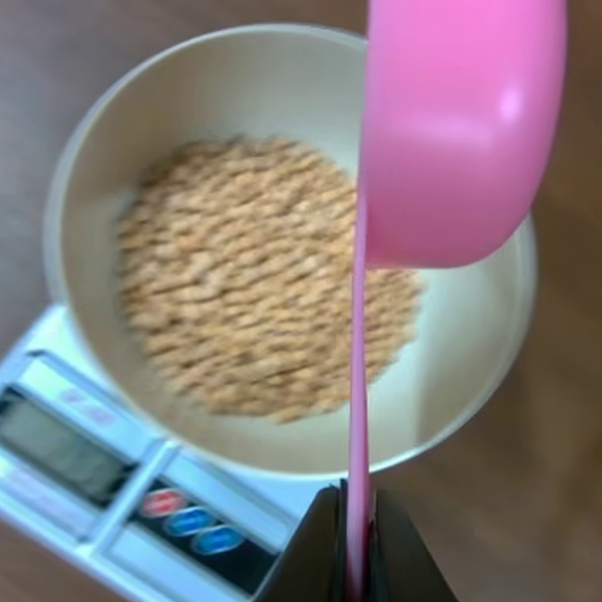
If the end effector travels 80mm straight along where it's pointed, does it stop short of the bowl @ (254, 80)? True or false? true
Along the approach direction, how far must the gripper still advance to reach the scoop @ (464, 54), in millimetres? approximately 28mm
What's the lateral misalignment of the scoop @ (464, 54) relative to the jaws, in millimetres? right: 17mm
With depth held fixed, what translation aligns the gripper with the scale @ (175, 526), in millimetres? left: 80mm / down: 114mm
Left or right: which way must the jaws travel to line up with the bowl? left
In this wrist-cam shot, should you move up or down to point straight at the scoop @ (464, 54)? up
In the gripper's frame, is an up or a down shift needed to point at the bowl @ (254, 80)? up
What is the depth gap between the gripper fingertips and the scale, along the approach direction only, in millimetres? approximately 107mm
